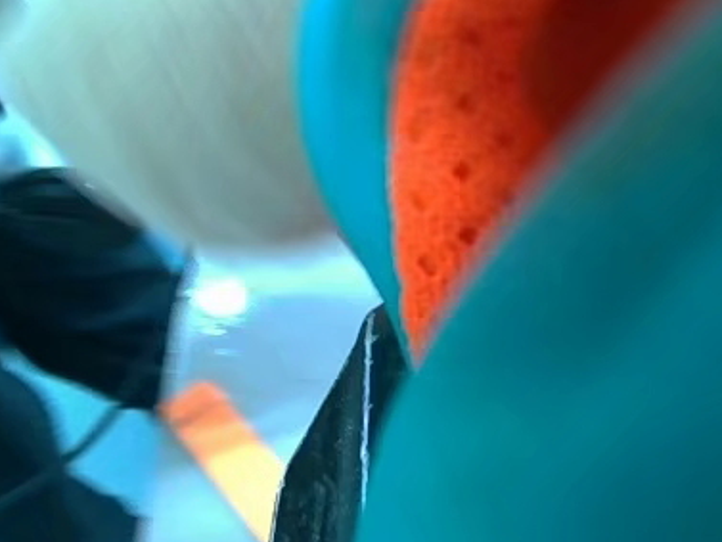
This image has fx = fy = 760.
the spot at pixel x=652, y=339 distance to camera	52 mm
the spot at pixel x=676, y=462 camera range	51 mm
the spot at pixel x=631, y=223 camera range	53 mm
sensor-to-spot at pixel x=320, y=502 distance	73 mm
sensor-to-spot at pixel x=525, y=244 distance	59 mm
